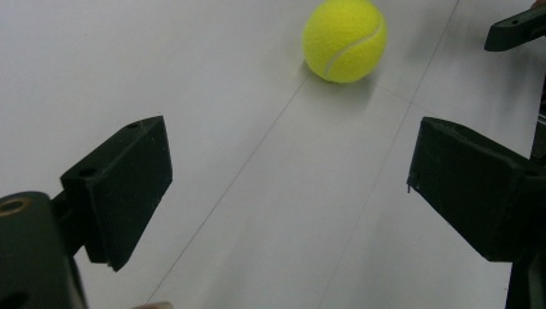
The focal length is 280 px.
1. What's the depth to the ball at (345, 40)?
Somewhere near 201 millimetres.
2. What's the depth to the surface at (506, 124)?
Somewhere near 254 millimetres.
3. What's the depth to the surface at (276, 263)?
Somewhere near 181 millimetres.
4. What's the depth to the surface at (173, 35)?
Somewhere near 257 millimetres.
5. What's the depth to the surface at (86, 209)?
Somewhere near 64 millimetres.
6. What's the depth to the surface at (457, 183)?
Somewhere near 77 millimetres.
